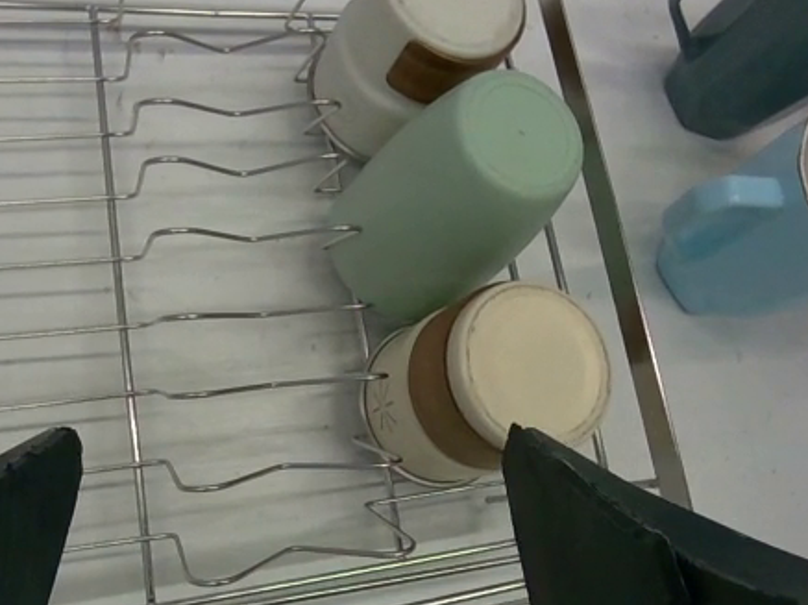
Query: What's the end-to-end length of the pale green tumbler @ (472, 178)? [cm]
Result: 11.9 centimeters.
Query: Exceeds 10 centimeters in width: the pale green tumbler @ (472, 178)?
Result: No.
Query: Which of the pale green tumbler @ (472, 178) and the light blue mug @ (781, 234) is the camera farther from?
Result: The light blue mug.
